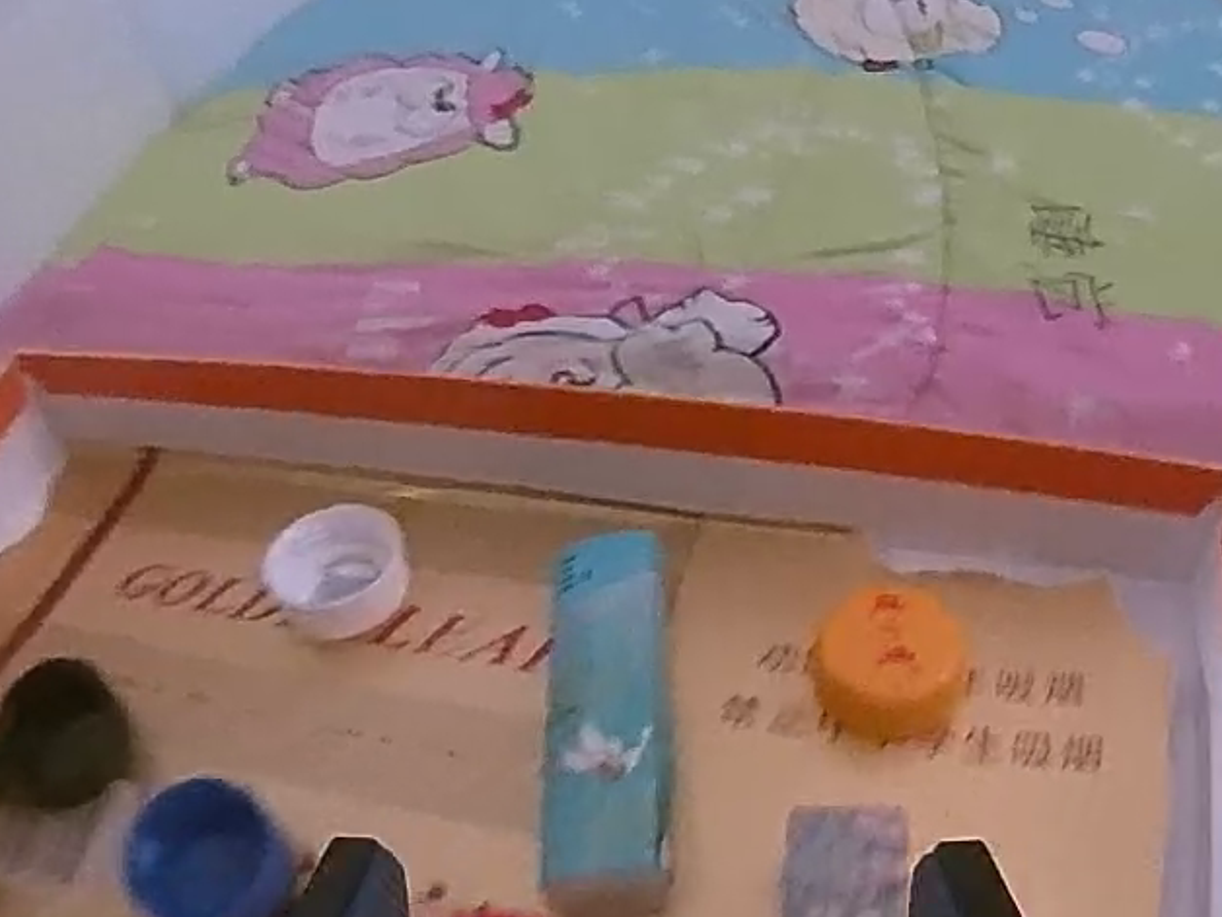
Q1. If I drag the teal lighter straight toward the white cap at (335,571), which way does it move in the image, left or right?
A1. left

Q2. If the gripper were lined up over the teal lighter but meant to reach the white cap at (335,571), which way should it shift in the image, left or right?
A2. left

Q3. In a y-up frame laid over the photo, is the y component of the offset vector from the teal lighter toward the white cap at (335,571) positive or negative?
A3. positive

